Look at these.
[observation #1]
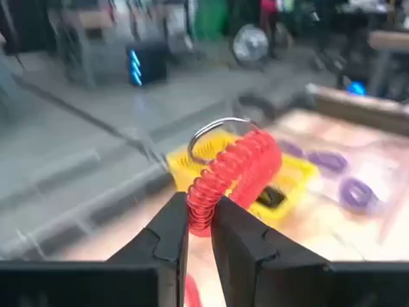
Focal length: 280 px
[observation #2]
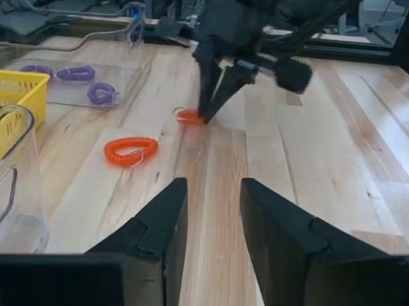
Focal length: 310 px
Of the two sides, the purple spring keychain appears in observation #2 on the left.
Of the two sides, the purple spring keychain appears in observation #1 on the right.
